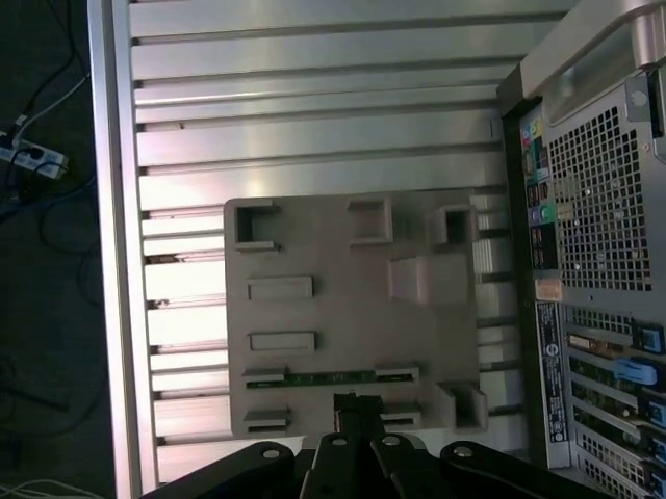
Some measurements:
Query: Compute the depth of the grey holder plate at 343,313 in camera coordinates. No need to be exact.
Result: 36 centimeters.
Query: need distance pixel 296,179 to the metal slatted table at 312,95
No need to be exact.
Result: 8 centimeters.
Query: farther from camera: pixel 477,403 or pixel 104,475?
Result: Pixel 104,475.
